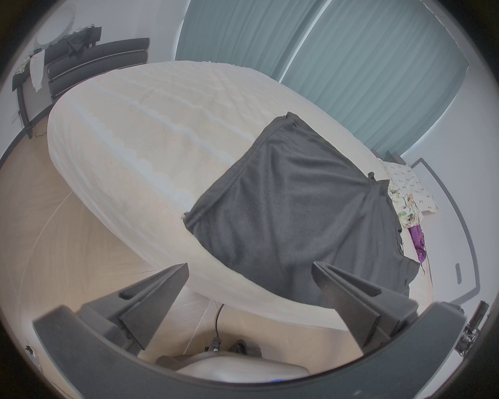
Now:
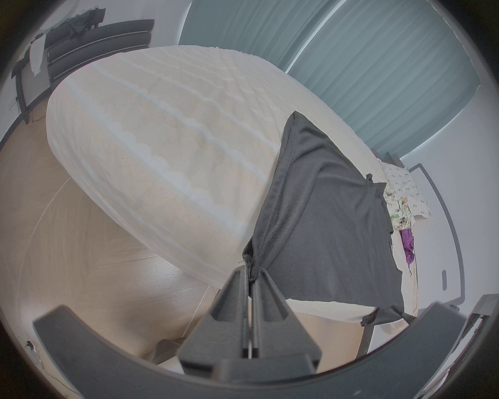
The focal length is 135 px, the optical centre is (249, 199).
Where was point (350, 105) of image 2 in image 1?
[345, 107]
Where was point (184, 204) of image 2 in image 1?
[166, 204]
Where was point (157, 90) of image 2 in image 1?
[148, 101]
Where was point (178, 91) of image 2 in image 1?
[168, 101]
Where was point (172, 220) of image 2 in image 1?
[154, 222]
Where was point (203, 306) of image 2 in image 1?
[205, 322]
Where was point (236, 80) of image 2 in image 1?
[227, 89]
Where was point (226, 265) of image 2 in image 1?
[214, 271]
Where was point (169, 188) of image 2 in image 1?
[152, 188]
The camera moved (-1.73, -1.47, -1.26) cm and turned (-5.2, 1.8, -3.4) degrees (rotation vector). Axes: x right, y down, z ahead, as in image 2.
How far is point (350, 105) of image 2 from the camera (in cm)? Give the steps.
Match in image 1: (345, 107)
Lens distortion: too large to triangulate
Estimated depth: about 107.7 cm
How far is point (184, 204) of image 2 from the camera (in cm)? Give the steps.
Match in image 1: (166, 204)
Lens distortion: too large to triangulate
Estimated depth: about 12.1 cm
